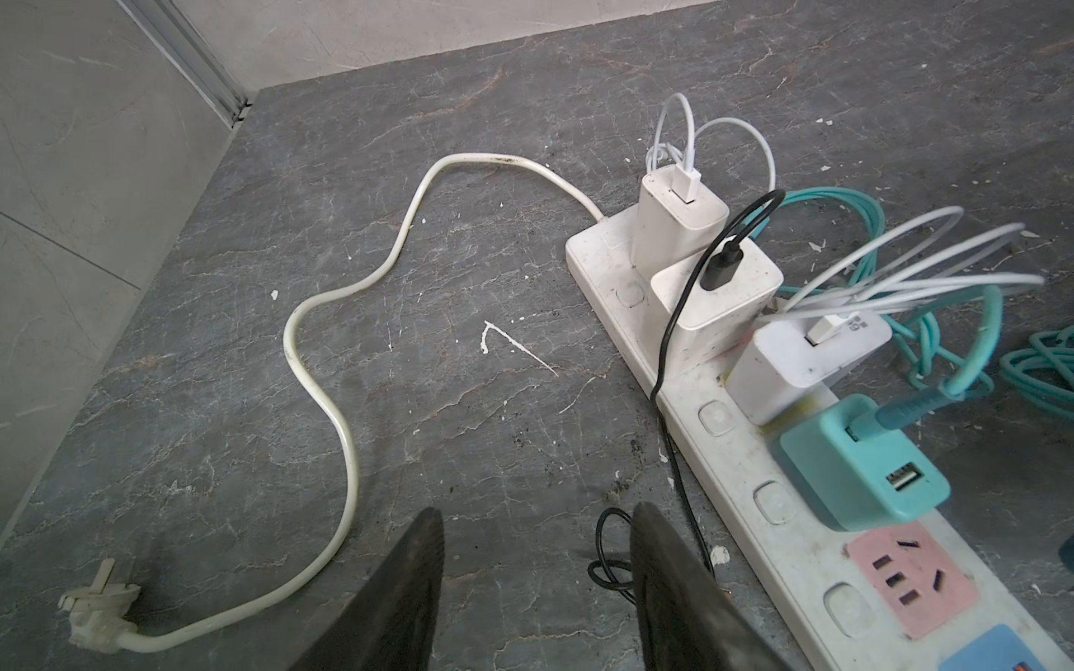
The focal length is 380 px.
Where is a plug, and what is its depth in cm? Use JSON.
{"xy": [870, 483], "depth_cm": 13.5}
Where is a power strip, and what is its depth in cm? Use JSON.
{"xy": [844, 625], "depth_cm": 15.1}
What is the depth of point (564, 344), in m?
0.264
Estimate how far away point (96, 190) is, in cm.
39.9
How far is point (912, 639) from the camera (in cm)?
14.8
